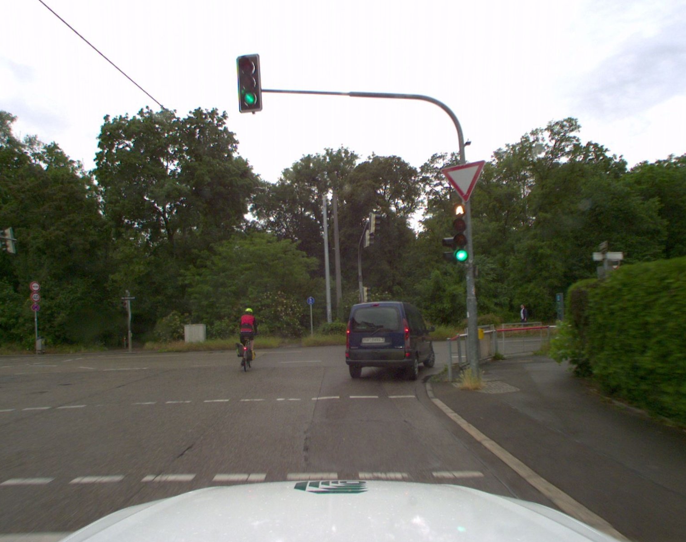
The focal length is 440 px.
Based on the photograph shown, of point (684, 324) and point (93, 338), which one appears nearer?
point (684, 324)

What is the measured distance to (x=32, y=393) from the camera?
32.8ft

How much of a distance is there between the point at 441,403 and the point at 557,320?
3.21 m

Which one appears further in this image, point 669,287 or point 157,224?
point 157,224

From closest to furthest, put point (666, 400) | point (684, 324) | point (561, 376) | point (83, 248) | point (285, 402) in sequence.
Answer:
point (684, 324) < point (666, 400) < point (285, 402) < point (561, 376) < point (83, 248)

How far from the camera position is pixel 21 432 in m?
5.94

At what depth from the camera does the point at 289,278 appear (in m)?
31.1

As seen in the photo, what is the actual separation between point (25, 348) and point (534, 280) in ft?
117

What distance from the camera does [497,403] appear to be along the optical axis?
6545 mm

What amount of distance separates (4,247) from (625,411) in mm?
24338

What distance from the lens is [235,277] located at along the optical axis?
3113 cm

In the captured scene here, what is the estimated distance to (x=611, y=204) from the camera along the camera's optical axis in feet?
107

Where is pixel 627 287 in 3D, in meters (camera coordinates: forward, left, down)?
(5.86, -3.67, 0.23)

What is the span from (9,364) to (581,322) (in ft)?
68.8

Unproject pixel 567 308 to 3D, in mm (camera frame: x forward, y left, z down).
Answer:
(8692, -4344, 743)

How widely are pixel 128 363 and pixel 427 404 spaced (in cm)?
1290

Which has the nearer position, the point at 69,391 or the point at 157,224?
the point at 69,391

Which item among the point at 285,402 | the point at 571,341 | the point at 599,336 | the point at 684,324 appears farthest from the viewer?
the point at 571,341

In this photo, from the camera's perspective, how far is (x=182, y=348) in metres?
23.8

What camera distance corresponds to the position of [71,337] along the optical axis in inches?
1174

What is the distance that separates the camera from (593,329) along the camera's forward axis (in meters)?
6.81

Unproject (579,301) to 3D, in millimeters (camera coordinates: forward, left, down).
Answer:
(7459, -3917, 520)

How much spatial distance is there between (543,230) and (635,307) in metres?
28.5
